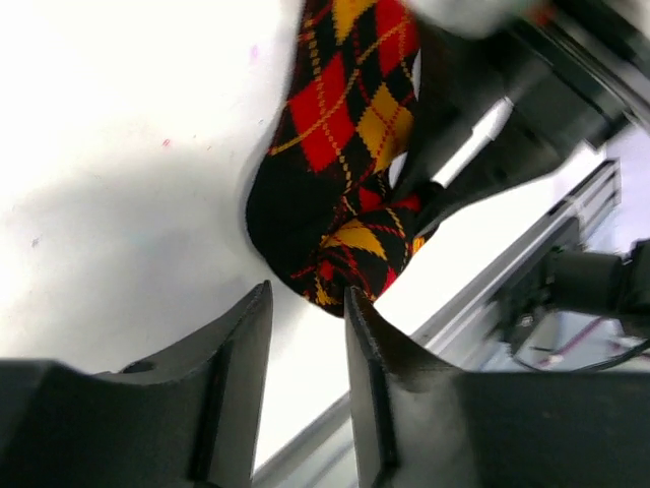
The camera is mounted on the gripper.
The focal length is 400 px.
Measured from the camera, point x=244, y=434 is 11.1 centimetres away.
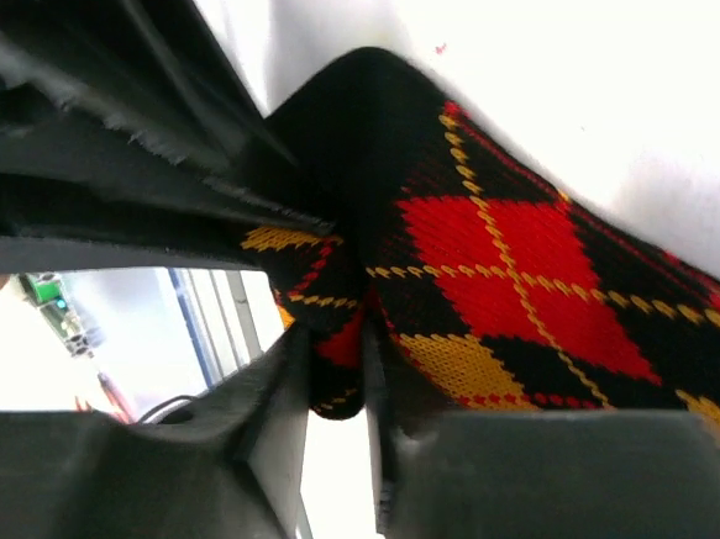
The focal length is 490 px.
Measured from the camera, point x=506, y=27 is 9.5 centimetres away.
